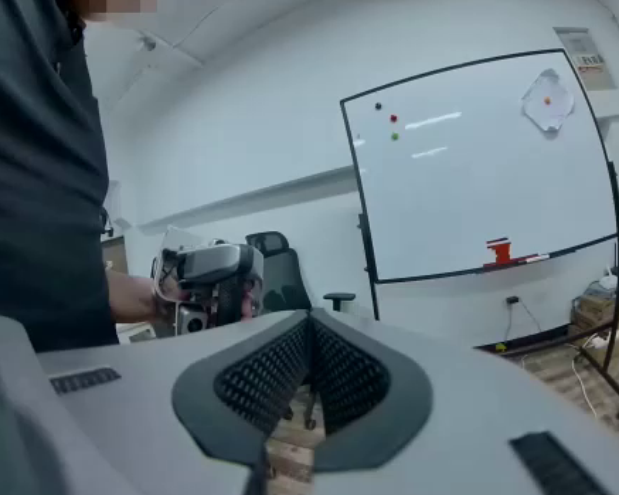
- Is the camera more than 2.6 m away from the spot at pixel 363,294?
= No.
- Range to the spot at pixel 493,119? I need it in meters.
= 0.63
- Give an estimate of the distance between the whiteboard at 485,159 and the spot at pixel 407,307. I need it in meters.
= 1.05
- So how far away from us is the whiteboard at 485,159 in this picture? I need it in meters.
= 0.68
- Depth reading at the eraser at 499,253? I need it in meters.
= 0.73
